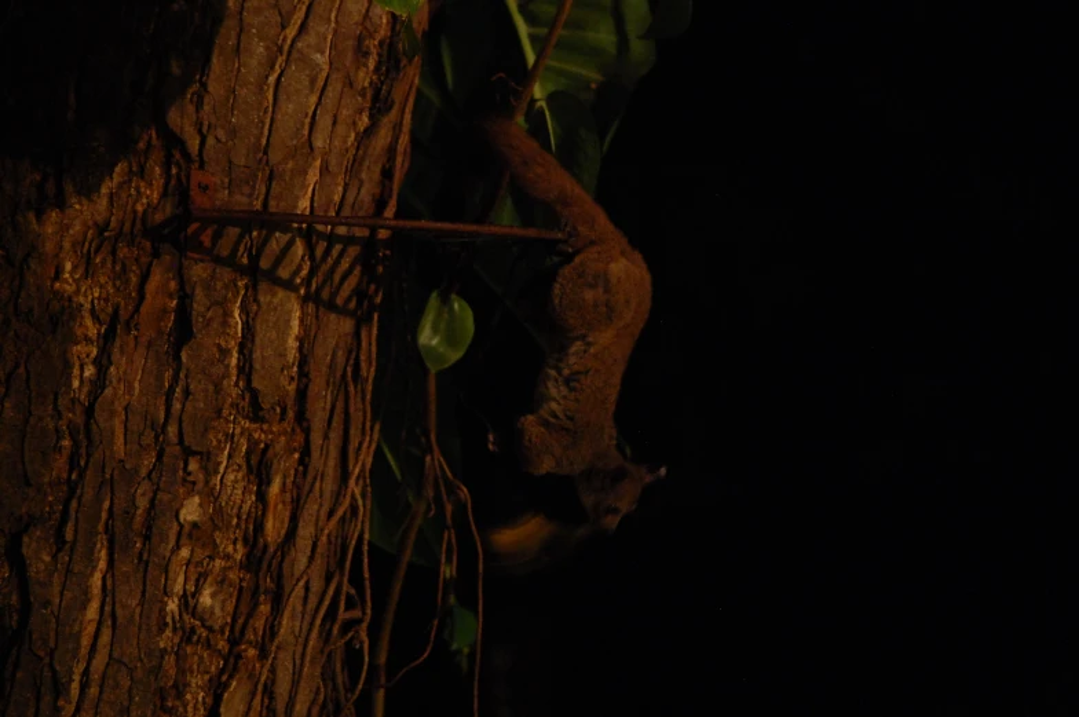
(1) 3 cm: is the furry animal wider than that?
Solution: Yes.
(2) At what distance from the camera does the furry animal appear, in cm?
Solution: 89.5 cm.
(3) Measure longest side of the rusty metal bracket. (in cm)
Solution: 25.2 cm.
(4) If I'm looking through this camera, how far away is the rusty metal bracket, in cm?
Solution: 83.1 cm.
